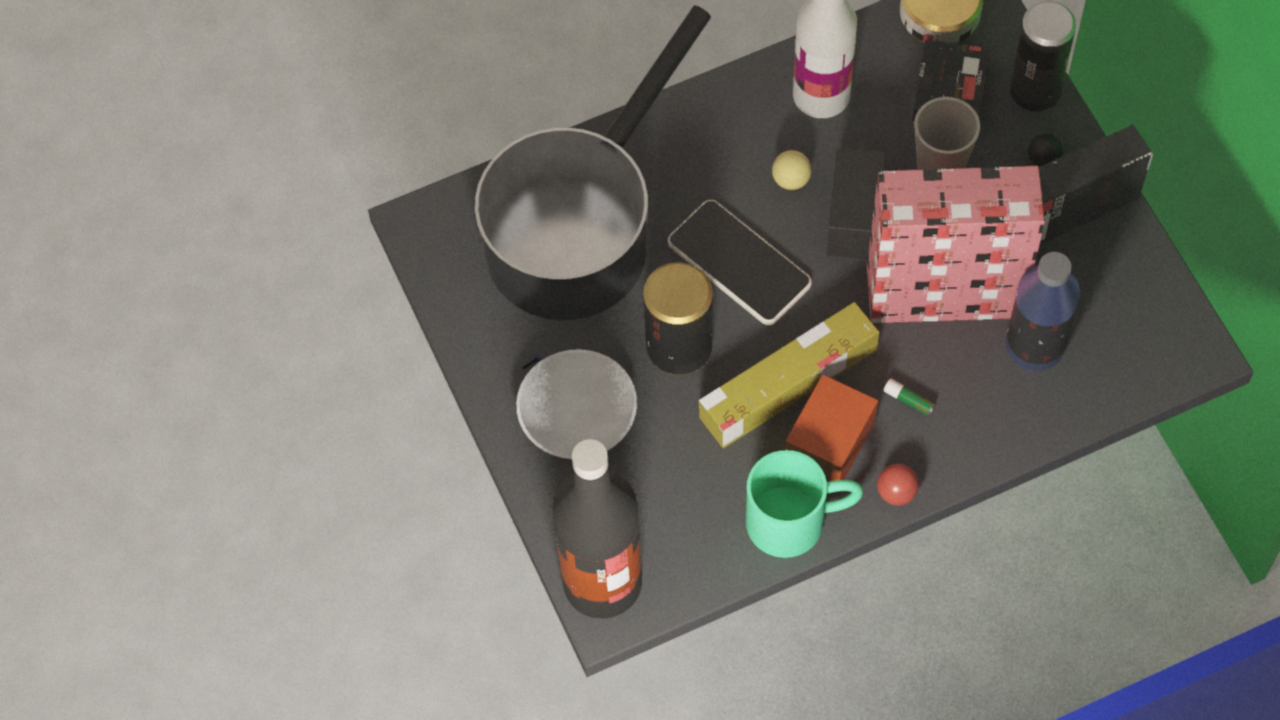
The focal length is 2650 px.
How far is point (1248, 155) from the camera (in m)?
2.78
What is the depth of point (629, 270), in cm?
262.1
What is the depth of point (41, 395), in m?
3.44
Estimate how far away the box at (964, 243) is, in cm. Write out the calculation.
Actual span ≈ 15.9 cm
Opposite edges: (870, 247), (1039, 241)
Span in pixels = sqrt((1039 - 870)^2 + (247 - 241)^2) = 169 px
Distance = focal length * actual span / span in pixels = 2650 * 15.9 / 169 = 249.3 cm
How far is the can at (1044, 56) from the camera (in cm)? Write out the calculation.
Actual span ≈ 5.2 cm
Opposite edges: (1017, 50), (1067, 62)
Span in pixels = sqrt((1067 - 1017)^2 + (62 - 50)^2) = 51 px
Distance = focal length * actual span / span in pixels = 2650 * 5.2 / 51 = 270.2 cm
